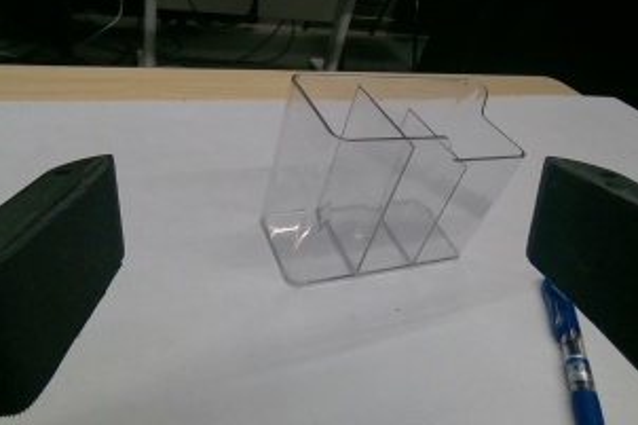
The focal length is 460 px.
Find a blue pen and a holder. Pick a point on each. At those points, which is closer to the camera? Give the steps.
Blue pen: pixel (560, 311), depth ≈ 27.6 cm
Holder: pixel (396, 161), depth ≈ 23.0 cm
Depths: 23.0 < 27.6
Closer to the camera: holder
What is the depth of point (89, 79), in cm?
42.7
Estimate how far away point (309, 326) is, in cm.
24.1
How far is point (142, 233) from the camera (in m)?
0.27
